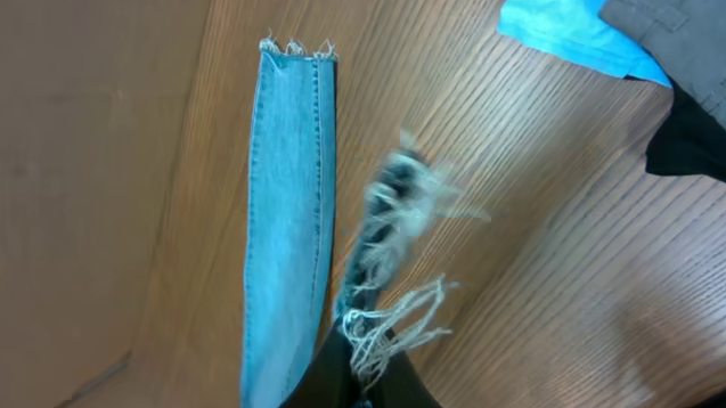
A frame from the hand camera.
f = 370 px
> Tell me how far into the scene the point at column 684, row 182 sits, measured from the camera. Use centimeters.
approximately 30.5 cm
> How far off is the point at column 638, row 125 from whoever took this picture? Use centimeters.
approximately 31.1 cm
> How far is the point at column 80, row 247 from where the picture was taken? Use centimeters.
approximately 64.7 cm
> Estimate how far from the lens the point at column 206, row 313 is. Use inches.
approximately 29.9 in
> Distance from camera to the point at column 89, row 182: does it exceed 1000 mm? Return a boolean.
false
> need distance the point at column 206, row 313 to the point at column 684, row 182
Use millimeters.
approximately 784 mm
